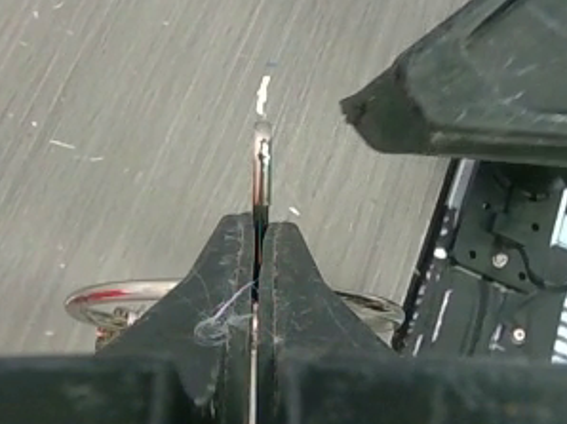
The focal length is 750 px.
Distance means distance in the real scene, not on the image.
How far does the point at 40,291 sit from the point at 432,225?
0.28 meters

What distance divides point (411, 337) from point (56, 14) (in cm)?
34.9

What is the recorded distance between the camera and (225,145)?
1.776ft

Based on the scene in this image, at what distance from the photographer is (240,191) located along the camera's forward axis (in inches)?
21.09

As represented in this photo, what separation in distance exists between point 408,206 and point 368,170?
0.130 ft

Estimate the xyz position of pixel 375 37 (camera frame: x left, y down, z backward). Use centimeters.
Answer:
(-7.3, -14.0, -58.8)

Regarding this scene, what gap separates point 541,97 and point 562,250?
1.587ft

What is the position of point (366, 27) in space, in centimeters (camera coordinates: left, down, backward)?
(-6.6, -14.8, -58.8)

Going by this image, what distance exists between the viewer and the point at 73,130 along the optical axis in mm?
522

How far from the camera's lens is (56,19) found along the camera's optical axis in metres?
0.54

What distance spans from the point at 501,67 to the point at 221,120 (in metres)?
0.44

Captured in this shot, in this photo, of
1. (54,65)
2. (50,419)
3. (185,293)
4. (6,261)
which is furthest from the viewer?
(54,65)

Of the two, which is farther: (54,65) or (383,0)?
(383,0)

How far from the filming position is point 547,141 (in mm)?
117

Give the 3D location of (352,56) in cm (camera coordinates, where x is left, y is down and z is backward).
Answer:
(-5.4, -12.2, -57.8)

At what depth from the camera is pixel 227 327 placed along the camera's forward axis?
0.297 ft

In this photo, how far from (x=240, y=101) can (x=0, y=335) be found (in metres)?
0.23

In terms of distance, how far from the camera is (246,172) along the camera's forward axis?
54.0cm

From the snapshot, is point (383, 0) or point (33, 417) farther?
point (383, 0)

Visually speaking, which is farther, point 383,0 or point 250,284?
point 383,0

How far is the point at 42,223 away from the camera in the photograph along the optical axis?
19.81 inches

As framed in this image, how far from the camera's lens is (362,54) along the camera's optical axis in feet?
1.90

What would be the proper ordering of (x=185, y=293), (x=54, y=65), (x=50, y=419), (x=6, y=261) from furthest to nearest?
(x=54, y=65) → (x=6, y=261) → (x=185, y=293) → (x=50, y=419)
